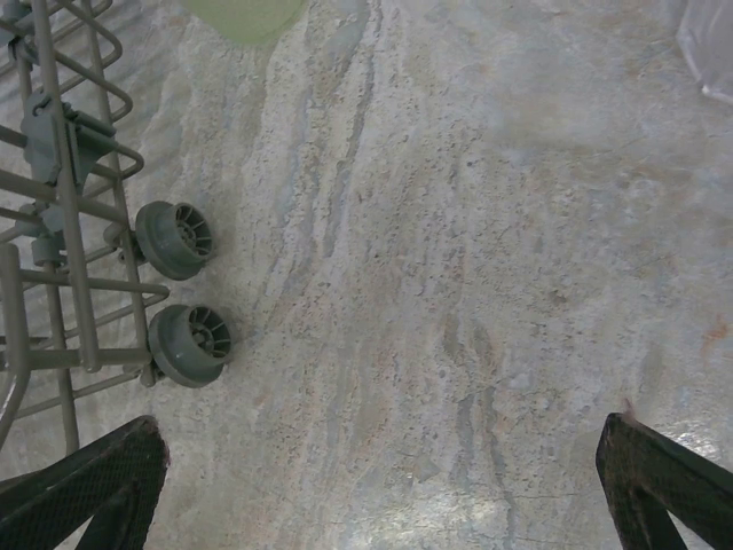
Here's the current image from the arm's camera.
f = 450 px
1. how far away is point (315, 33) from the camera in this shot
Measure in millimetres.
214 millimetres
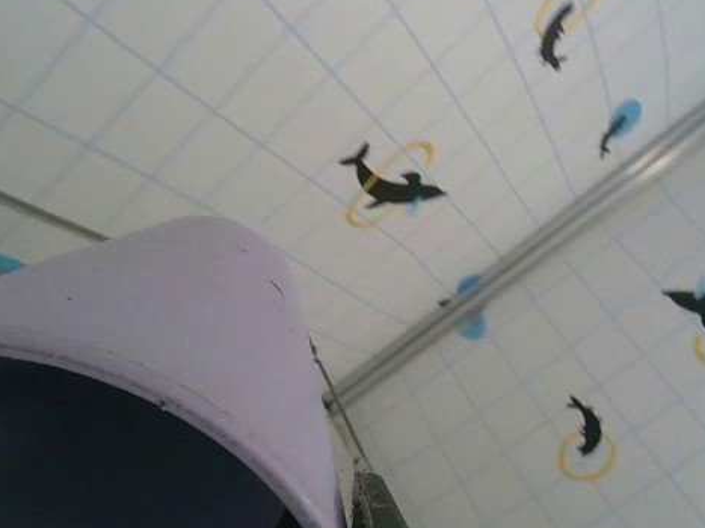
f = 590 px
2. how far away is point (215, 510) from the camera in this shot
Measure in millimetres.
130 millimetres
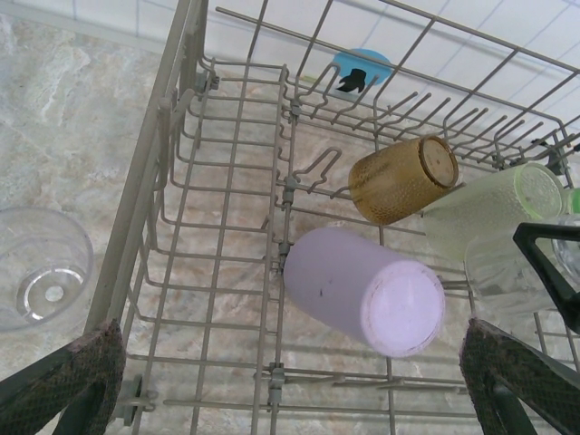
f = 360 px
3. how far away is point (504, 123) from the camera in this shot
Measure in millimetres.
591 millimetres
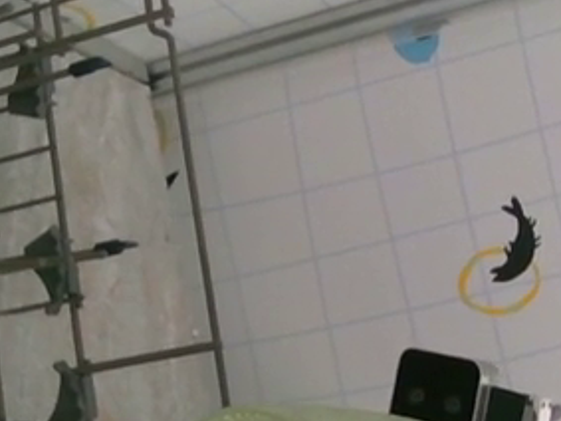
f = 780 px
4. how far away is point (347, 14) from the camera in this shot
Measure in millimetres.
786 millimetres
